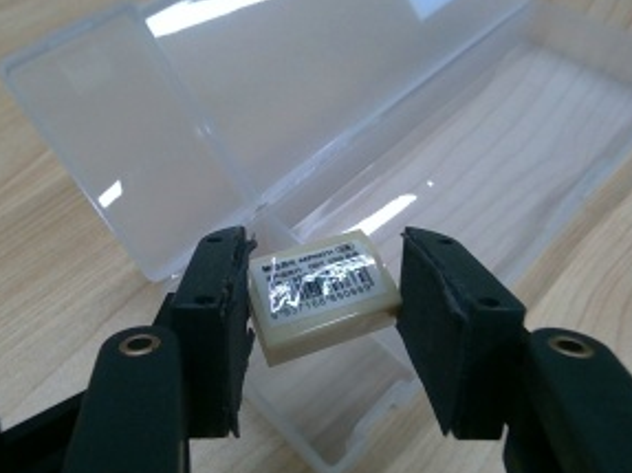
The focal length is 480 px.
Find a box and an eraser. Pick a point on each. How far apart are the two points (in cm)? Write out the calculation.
Box: pixel (302, 106), depth: about 16.5 cm
Eraser: pixel (324, 293), depth: about 9.5 cm
Gap in the image plane: about 5.7 cm
Depth gap = 16.5 - 9.5 = 7.0 cm
Total distance = sqrt(gap in the image plane^2 + depth gap^2) = sqrt(5.7^2 + 7.0^2) = 9.0 cm
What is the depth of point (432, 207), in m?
0.178
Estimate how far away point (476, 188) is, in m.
0.182
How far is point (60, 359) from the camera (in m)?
0.152
